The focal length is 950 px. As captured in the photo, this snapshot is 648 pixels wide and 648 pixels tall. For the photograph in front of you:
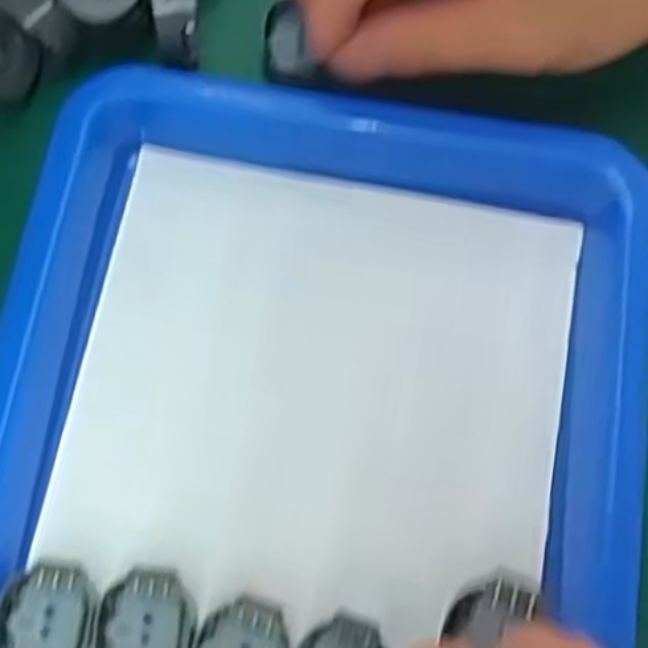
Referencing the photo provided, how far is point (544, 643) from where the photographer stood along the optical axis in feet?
0.63

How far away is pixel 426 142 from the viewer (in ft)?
0.93

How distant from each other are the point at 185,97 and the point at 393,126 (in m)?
0.06

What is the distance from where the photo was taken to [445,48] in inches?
10.53

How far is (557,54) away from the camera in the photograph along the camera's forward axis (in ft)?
0.87

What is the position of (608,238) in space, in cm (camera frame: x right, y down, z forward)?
(8.3, -2.5, 27.7)

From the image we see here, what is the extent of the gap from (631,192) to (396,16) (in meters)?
0.08

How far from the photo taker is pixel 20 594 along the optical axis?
0.809 ft

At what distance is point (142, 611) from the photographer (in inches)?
9.81

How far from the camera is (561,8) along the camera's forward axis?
0.834ft

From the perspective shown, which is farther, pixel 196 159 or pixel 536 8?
pixel 196 159

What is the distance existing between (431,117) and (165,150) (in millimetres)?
82

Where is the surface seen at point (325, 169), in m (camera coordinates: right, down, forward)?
(0.001, -0.047, 0.291)

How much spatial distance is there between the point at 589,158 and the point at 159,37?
0.441ft

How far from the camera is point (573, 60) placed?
10.51 inches

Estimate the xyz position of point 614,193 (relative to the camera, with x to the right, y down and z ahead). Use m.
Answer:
(0.083, -0.037, 0.273)

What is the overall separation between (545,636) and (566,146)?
0.14 m

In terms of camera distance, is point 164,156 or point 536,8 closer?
point 536,8

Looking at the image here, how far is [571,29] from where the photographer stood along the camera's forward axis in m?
0.26

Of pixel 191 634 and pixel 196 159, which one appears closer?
pixel 191 634

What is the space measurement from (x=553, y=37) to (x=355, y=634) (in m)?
0.17
